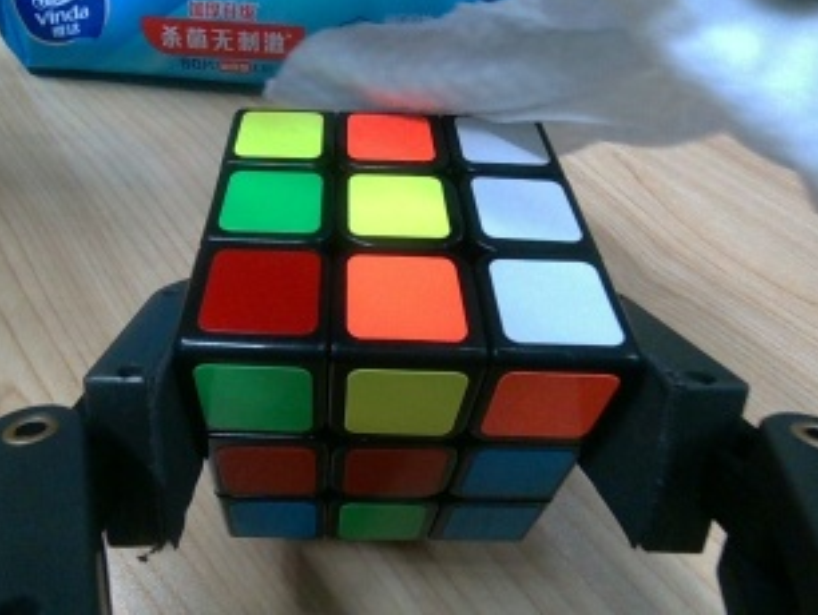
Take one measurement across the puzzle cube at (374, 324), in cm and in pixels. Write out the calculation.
True size ≈ 5.7 cm
Endpoints: (183, 324), (626, 324)
Apparent size = 626 - 183 = 443 px
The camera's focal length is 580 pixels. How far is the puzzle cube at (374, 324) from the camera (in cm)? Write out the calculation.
Distance from the camera = focal length * true size / apparent size = 580 * 5.7 / 443 = 7.5 cm
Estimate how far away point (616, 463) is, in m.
0.080
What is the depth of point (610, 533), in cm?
13.0
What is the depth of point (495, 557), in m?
0.126
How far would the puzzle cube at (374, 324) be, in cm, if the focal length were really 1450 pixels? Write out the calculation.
Distance from the camera = focal length * true size / apparent size = 1450 * 5.7 / 443 = 18.7 cm
